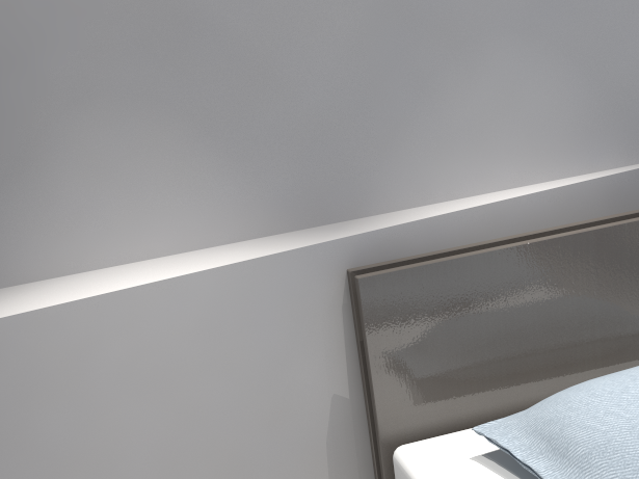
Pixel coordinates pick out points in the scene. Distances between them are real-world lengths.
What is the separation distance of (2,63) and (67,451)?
2.84 feet

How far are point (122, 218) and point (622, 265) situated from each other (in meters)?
1.21

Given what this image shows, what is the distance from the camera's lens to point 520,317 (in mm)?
2228

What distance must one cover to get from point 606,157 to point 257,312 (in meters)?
1.03

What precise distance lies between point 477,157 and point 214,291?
770mm

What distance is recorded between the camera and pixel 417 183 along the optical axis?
7.63 feet

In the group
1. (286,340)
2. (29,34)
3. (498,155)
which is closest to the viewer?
(29,34)

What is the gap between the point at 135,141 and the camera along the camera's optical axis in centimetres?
210

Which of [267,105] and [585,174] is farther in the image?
[585,174]

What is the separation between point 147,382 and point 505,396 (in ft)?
2.81

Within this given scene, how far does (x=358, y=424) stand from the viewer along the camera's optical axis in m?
2.27

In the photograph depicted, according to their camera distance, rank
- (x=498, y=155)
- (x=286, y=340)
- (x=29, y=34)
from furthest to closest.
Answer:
(x=498, y=155), (x=286, y=340), (x=29, y=34)

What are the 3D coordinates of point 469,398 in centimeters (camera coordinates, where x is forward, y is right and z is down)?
(223, 35, 38)

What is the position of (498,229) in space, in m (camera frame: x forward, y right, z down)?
(2.32, 0.44, -0.03)

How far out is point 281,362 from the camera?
2.16 metres

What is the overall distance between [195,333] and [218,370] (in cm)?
11

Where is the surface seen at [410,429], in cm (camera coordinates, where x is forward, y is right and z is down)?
(220, 21, 45)

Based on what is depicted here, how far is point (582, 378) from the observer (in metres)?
2.31

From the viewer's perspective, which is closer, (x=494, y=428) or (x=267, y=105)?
(x=494, y=428)

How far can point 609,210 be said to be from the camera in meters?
2.44

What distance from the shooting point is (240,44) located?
2.12 m

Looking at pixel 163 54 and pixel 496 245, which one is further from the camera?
pixel 496 245

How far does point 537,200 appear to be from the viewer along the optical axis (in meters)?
2.34
